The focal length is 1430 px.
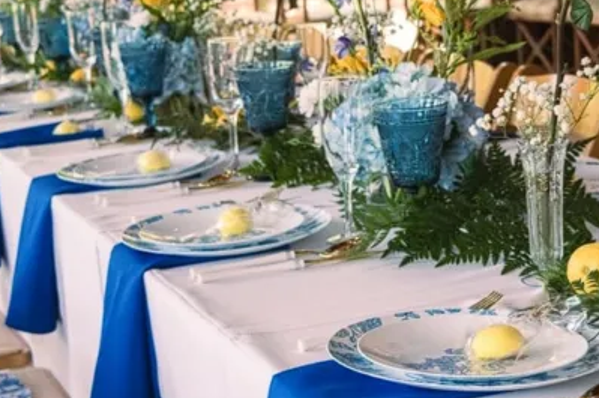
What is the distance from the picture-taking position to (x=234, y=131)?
2.51 m

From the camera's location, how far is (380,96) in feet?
6.15

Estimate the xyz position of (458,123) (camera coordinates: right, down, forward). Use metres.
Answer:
(0.21, -0.10, 1.88)

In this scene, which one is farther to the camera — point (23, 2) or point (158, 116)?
point (23, 2)

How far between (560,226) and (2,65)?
3086 mm

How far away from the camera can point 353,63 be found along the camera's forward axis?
2.16 meters

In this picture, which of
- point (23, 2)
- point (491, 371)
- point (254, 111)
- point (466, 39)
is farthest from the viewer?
point (23, 2)

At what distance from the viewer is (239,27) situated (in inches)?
107

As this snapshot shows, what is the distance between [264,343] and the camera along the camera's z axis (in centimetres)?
153

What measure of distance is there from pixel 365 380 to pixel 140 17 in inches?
69.1

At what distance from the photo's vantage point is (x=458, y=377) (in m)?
1.28

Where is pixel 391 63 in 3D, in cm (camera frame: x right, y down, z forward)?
(14, -20, 211)

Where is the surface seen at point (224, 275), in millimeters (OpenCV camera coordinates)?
(-95, 98, 1835)

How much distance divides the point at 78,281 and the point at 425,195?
0.68m

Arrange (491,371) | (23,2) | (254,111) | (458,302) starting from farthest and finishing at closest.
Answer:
(23,2) → (254,111) → (458,302) → (491,371)

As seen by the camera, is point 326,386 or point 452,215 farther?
point 452,215

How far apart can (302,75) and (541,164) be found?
3.77 ft

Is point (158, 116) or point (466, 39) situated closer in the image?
point (466, 39)

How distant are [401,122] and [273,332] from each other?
0.40 metres

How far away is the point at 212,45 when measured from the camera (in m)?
2.40

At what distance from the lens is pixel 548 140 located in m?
1.58

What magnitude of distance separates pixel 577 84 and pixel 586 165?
68 cm

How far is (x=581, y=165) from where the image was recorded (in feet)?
7.93
